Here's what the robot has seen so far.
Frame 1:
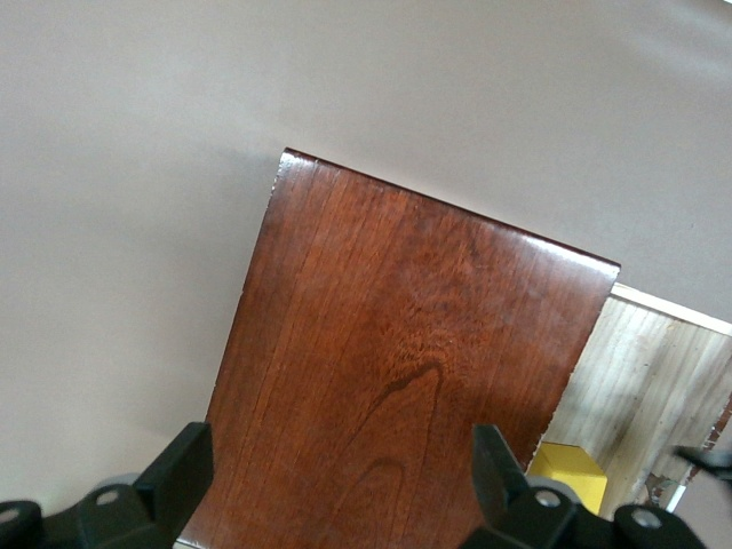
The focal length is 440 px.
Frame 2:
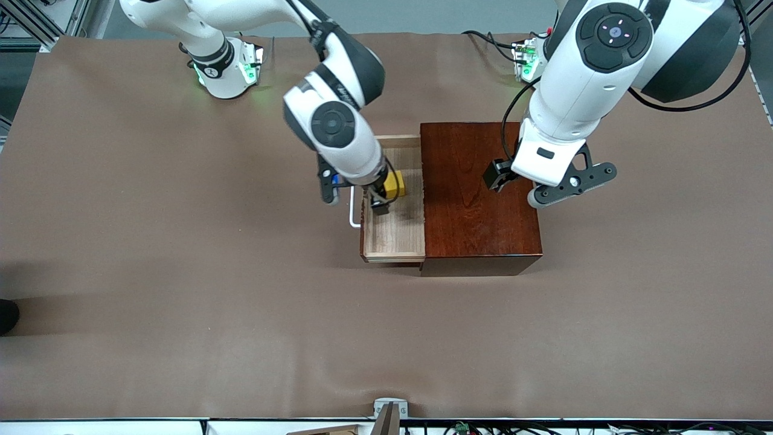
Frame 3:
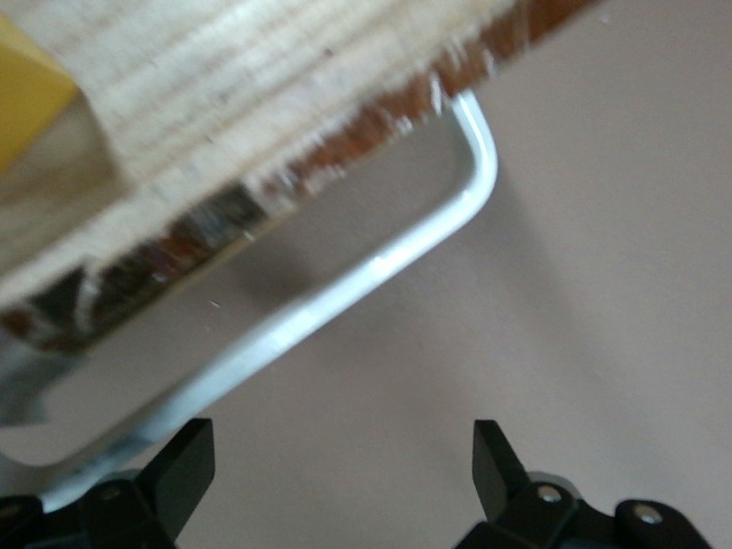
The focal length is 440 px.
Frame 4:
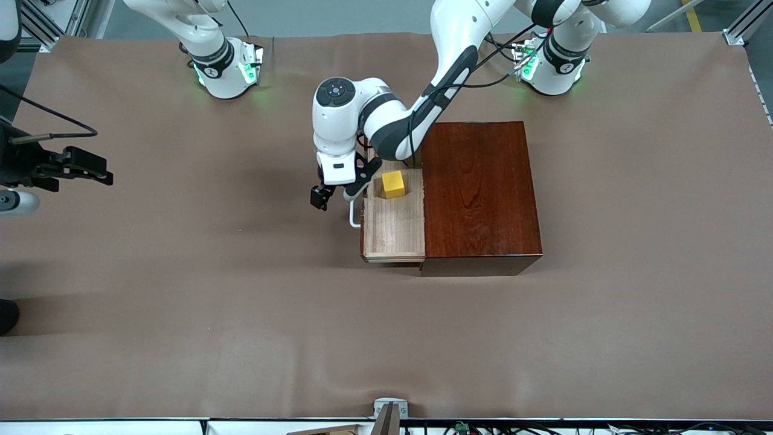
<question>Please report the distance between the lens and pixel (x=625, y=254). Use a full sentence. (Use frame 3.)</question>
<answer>The distance from the camera to pixel (x=625, y=254) is 303 mm.</answer>
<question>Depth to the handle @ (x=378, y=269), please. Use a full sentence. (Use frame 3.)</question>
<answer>Relative to the camera, the handle @ (x=378, y=269) sits at a depth of 114 mm.</answer>
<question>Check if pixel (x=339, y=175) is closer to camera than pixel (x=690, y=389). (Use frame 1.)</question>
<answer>Yes.</answer>
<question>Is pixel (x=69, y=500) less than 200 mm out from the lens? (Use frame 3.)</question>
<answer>Yes.</answer>
